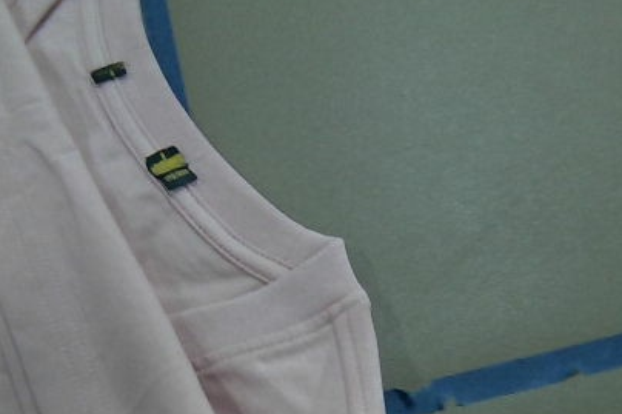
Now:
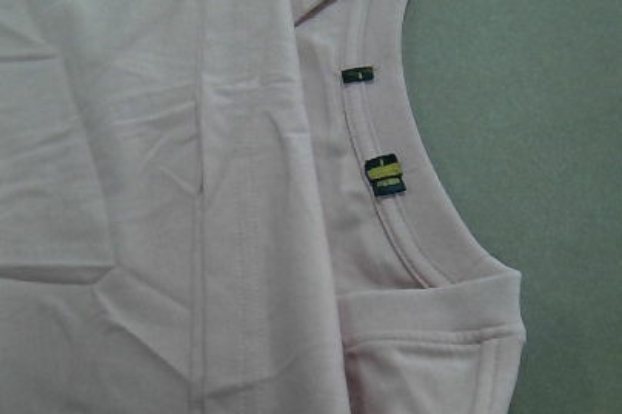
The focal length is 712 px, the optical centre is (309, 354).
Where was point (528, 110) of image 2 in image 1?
out of view
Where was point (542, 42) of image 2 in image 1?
out of view
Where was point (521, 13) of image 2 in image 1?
out of view
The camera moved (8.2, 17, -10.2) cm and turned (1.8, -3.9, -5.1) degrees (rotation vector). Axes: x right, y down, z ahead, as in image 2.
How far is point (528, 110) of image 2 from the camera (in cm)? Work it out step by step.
Match in image 1: out of view, so can't triangulate
Depth ≈ 26.9 cm
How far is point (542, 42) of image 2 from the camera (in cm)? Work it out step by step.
Match in image 1: out of view, so can't triangulate
Depth ≈ 28.2 cm
